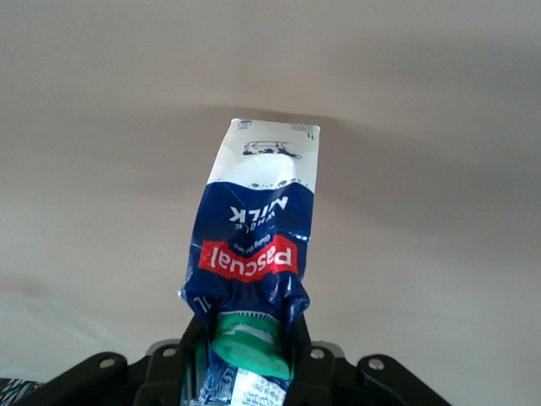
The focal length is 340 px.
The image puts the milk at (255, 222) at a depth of 0.169 m.
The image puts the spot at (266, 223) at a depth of 0.165 m.
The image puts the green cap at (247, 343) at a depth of 0.128 m.
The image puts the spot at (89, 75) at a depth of 0.336 m.
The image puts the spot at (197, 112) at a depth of 0.345 m.
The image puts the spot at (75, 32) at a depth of 0.313 m.
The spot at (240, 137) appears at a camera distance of 0.248 m.
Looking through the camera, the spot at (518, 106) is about 0.301 m away.
